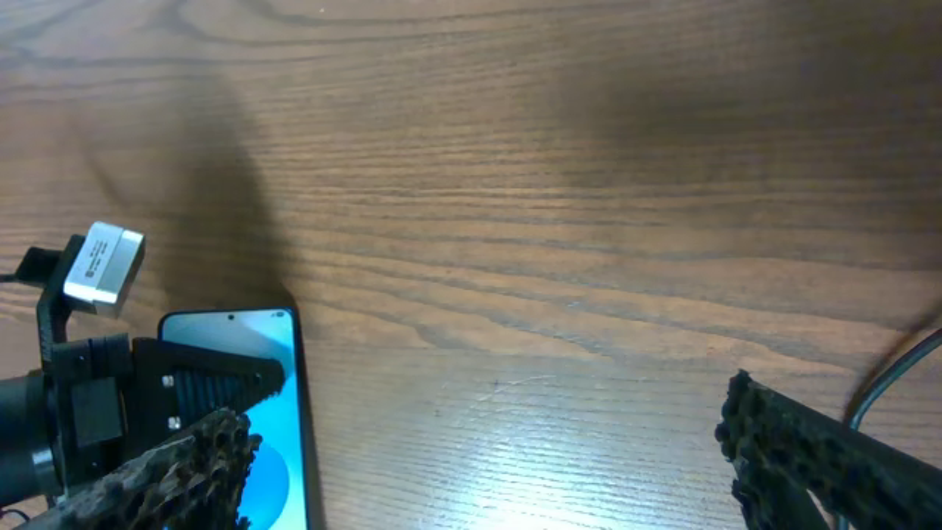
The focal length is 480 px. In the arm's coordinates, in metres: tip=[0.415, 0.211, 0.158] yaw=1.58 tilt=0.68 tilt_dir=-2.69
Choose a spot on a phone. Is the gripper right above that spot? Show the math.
Phone: pixel (250, 331)
Where the gripper would land: (572, 383)
Error right in the image: about -0.178 m
Error up in the image: about 0.026 m
Image right, in the arm's axes = (cos(yaw), sin(yaw)) = (cos(1.58), sin(1.58)) = (-0.009, 1.000)
Image up, in the arm's axes = (-sin(yaw), cos(yaw)) = (-1.000, -0.009)
Move = error right * image right + error up * image up = -0.178 * (-0.009, 1.000) + 0.026 * (-1.000, -0.009) = (-0.024, -0.178) m
Goal = tip + move = (0.415, 0.211) + (-0.024, -0.178) = (0.391, 0.033) m
Length of the move = sqrt((-0.024)^2 + (-0.178)^2) = 0.180 m
Lined up (within 0.02 m)? 0.180 >= 0.02, so no
